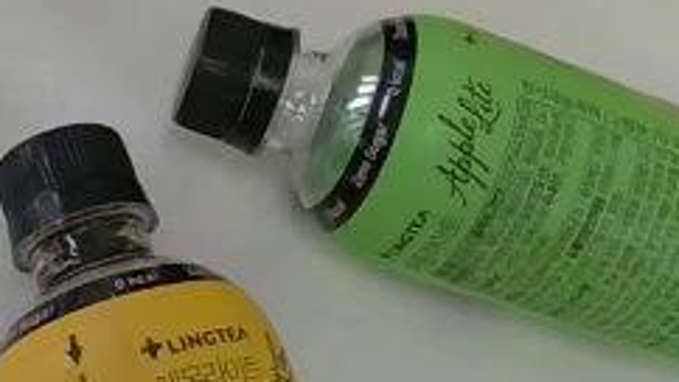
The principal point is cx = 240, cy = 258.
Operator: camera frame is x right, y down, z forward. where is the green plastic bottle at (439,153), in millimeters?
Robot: (44, -23, 246)
